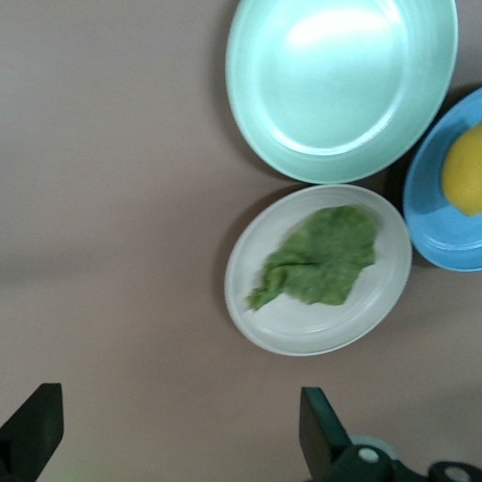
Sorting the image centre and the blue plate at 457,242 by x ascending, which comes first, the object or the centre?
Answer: The centre
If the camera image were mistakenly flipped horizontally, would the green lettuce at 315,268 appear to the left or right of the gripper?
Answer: Left
